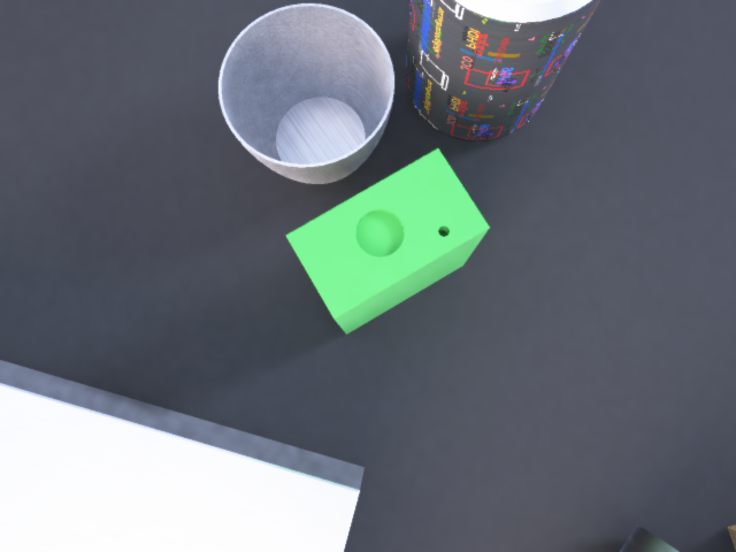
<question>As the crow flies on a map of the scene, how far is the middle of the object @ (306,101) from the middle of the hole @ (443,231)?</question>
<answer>8.8cm</answer>
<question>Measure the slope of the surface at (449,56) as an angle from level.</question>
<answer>90°</answer>
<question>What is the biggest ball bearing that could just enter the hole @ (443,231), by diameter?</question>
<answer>0.4cm</answer>
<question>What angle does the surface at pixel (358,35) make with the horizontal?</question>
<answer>84°</answer>
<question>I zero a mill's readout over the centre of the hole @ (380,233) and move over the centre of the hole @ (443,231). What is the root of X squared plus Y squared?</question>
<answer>2.4cm</answer>
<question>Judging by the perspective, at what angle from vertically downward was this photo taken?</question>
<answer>10°</answer>
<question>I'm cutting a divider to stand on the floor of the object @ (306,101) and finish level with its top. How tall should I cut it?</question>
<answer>5.8cm</answer>
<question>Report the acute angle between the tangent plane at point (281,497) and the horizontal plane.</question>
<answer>0°</answer>
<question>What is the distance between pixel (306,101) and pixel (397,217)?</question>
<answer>11.9cm</answer>
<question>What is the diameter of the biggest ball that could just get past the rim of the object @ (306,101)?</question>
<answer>7.2cm</answer>
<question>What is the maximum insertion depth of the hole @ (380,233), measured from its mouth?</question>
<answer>0.3cm</answer>
